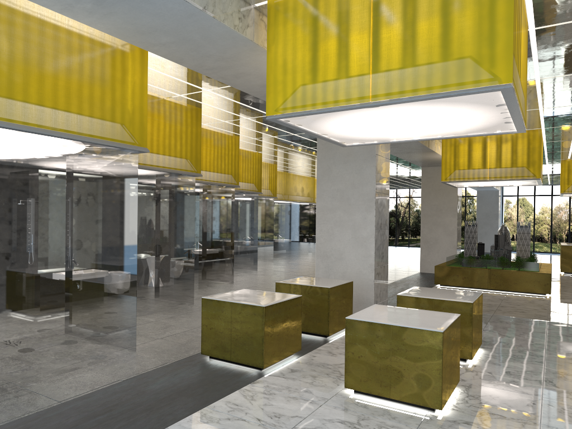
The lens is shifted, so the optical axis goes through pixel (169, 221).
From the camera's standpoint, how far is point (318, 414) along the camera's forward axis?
6.37 metres

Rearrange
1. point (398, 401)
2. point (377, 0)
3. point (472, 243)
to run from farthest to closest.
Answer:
point (472, 243) → point (398, 401) → point (377, 0)

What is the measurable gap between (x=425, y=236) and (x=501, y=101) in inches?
798

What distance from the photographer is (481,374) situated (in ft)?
26.7

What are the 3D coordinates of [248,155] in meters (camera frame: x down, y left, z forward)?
(-3.20, -3.79, 22.87)

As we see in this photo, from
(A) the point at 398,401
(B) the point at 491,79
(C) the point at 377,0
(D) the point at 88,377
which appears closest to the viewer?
(B) the point at 491,79

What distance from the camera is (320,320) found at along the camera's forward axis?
410 inches

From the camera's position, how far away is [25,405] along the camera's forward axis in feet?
21.5

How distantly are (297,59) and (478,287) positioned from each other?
15662mm

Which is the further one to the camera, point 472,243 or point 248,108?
point 472,243

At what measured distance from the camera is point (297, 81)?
6.96 metres

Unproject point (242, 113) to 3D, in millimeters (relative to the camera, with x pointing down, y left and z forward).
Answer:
(-3388, -2274, 14864)

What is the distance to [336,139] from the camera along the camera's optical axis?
912cm

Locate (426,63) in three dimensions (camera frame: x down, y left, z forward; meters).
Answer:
(-1.96, -3.18, 5.90)

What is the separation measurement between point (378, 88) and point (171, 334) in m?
6.69

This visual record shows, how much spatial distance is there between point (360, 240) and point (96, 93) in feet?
27.5

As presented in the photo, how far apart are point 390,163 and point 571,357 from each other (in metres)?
19.6

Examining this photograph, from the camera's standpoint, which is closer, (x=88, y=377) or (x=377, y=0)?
(x=377, y=0)

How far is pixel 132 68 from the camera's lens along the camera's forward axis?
8.86m

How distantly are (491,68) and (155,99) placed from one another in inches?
331

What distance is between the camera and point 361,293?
12859mm

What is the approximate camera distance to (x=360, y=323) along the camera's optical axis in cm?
698

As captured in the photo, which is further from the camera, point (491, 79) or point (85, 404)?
point (85, 404)
